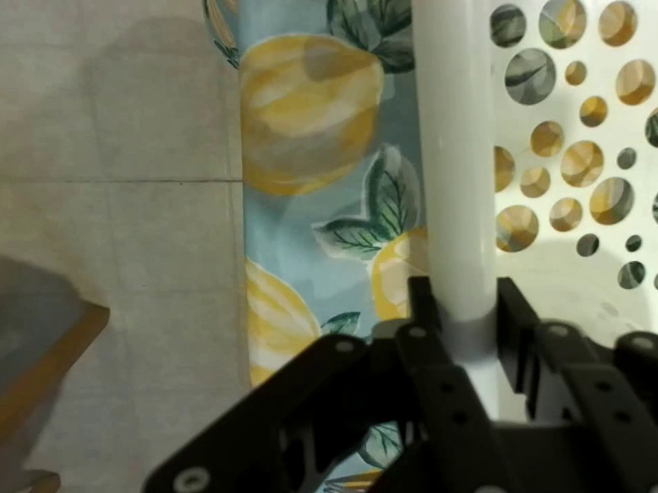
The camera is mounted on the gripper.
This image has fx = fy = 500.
Can you tell if the point at (182, 429) is closer to the camera than the tablecloth @ (342, 220)?
No.
Is the point at (532, 465) or the point at (488, 252) the nearer one?
The point at (532, 465).
Based on this photo, what's the distance between the tablecloth @ (342, 220) and the point at (488, 252)? Roughly is fine.
Around 12 cm.
Depth estimate for the point at (50, 37), please. Roughly is fine.
Around 91 cm.
How far back from the lens is the point at (349, 181)? Roughly is fine.
Around 25 cm.
Under 10 cm from the camera, the point at (379, 22)?
No.
How far apart, point to point, are the point at (50, 37) and the point at (532, 465)? Roughly is fine.
Around 105 cm.
From the camera, how far is the point at (479, 185)? Roughly is fine.
Around 14 cm.
